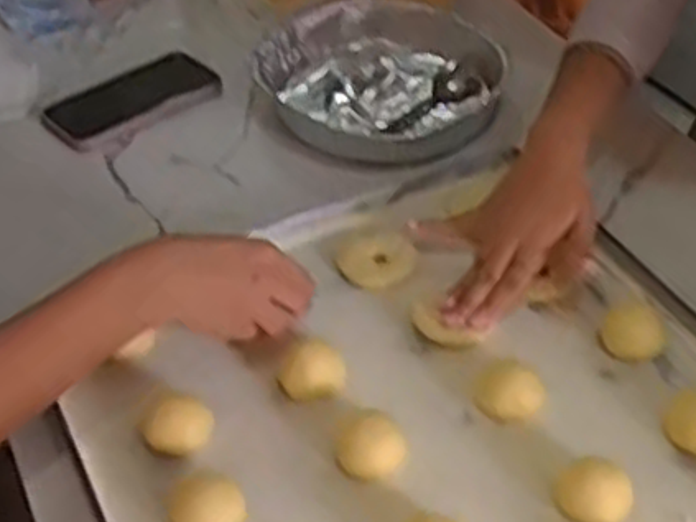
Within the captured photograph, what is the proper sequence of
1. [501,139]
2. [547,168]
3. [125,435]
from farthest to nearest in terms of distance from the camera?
[501,139] → [547,168] → [125,435]

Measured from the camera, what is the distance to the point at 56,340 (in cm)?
56.8

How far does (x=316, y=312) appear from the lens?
0.716 metres

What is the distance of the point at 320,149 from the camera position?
2.800 feet

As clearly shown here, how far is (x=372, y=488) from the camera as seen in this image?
60.7 centimetres

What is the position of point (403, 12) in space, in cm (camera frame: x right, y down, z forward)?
(5.2, -22.9, 95.5)

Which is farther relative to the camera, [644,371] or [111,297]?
[644,371]

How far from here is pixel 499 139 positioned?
2.852 feet

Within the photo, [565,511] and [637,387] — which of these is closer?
[565,511]

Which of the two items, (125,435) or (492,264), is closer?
(125,435)

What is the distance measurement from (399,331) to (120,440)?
0.644ft

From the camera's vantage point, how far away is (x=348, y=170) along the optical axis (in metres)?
0.832

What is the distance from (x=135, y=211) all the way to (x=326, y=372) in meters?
0.263

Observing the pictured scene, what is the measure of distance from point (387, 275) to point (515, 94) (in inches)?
9.12

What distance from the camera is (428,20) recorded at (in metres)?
0.949

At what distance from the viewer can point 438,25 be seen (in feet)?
3.105

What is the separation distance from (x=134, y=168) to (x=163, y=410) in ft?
0.941

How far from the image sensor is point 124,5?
3.455 ft

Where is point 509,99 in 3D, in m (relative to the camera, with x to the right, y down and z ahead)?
(0.138, -0.138, 0.874)

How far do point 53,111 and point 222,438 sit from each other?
15.57 inches

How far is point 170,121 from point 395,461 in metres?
0.414

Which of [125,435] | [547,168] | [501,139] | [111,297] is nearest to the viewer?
[111,297]

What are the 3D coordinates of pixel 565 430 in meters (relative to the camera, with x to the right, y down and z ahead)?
(0.137, 0.107, 0.633)
